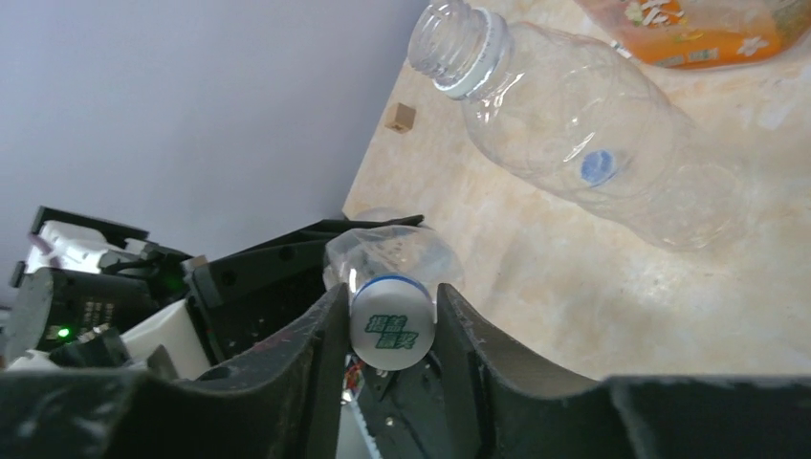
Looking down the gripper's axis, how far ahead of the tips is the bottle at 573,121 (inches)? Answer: 1.8 inches in the pointing direction.
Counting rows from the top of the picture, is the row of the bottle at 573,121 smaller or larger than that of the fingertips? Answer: The row number is smaller for the bottle at 573,121.
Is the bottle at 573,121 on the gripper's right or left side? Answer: Pretty sure it's right.
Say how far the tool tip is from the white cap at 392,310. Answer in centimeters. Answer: Close to 1.2 centimeters.
